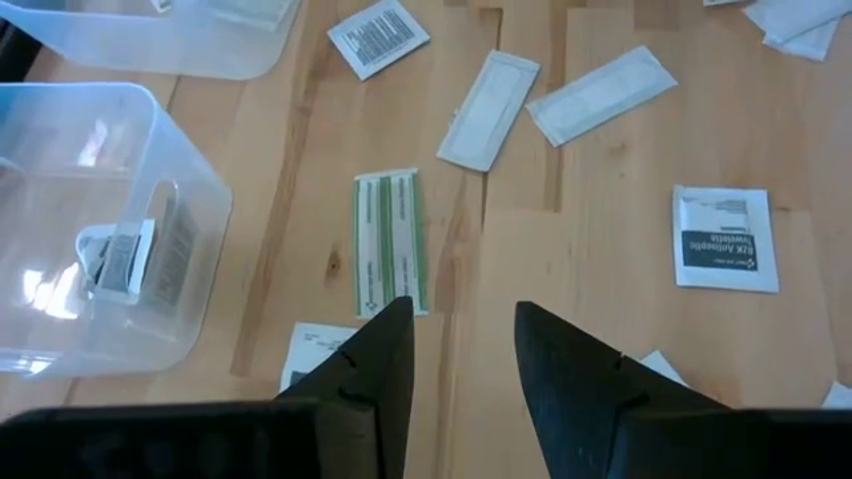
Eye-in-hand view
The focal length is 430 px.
In camera directions, the green strip @ (416, 177) must be moved to the small white packet @ (720, 225) by 166 millimetres to the right, 30 millimetres down and 31 millimetres back.
Moving the narrow greenish-white strip packet @ (389, 217) over to the small white packet @ (720, 225) requires a horizontal shift in the frame to the right.
best vertical move in the frame to get away from the white strip packet @ (614, 88): down
For the white strip packet @ (614, 88) to line up with the gripper, a person would need to move it in this view to the left.
Looking at the image, the narrow greenish-white strip packet @ (389, 217) is positioned relative to the white strip packet @ (614, 88) in this vertical direction: down.
